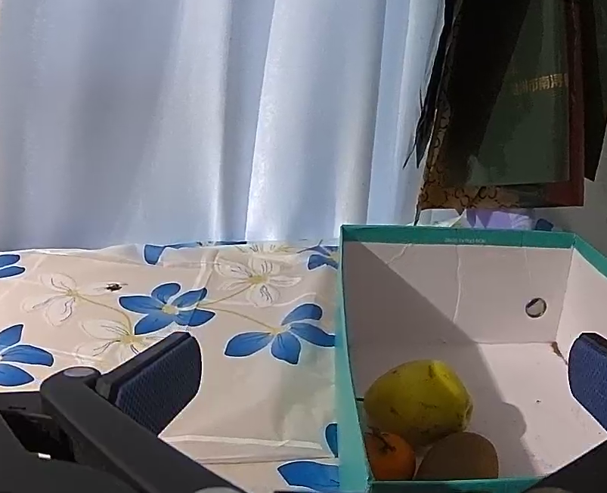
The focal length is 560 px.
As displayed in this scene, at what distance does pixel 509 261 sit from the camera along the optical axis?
0.461 metres

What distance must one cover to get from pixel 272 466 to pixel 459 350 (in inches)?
8.34

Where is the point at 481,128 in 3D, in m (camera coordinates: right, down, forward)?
(0.159, -0.106, 0.484)

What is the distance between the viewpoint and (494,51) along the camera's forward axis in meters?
0.448

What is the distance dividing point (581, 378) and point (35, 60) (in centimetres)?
64.3

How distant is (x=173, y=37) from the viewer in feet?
2.040

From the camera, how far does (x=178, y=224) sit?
0.709 metres

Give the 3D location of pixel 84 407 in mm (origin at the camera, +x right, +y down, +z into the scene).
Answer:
(-34, 25, 80)

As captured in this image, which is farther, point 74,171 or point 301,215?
point 301,215

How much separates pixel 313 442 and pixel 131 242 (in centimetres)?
42.4

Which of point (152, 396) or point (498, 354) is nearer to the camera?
point (152, 396)

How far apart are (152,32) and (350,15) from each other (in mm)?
236

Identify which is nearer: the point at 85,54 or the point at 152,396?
the point at 152,396

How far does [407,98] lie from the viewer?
67.5 cm

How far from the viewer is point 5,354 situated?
1.439ft

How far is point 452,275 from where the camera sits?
0.467 metres

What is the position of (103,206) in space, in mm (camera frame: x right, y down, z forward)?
(-252, -47, 675)

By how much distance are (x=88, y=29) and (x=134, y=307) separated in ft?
1.055

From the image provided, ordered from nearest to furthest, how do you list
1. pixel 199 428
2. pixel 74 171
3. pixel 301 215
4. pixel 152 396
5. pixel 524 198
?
pixel 152 396, pixel 199 428, pixel 524 198, pixel 74 171, pixel 301 215

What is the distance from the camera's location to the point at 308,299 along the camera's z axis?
22.22 inches

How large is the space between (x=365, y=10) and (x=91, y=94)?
340 millimetres

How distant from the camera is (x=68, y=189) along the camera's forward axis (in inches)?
25.68

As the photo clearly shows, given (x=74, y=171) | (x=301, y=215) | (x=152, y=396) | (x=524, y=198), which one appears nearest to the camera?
(x=152, y=396)
